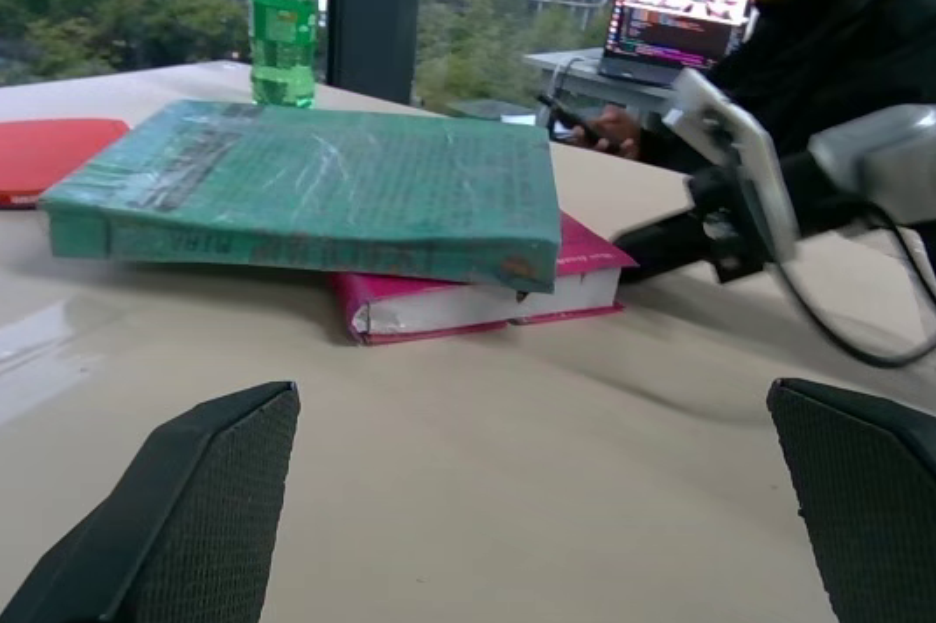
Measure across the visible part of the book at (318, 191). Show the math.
Actual span ≈ 24.2 cm
Edges: (73, 173), (559, 209)
Span in pixels = sqrt((559 - 73)^2 + (209 - 173)^2) = 487 px
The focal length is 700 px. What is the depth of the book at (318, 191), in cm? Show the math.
Distance = focal length * actual span / span in pixels = 700 * 24.2 / 487 = 34.8 cm
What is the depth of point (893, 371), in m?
0.364
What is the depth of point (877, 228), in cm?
35.5
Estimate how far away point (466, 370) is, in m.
0.308
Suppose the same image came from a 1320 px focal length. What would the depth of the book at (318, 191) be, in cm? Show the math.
Distance = focal length * actual span / span in pixels = 1320 * 24.2 / 487 = 65.6 cm
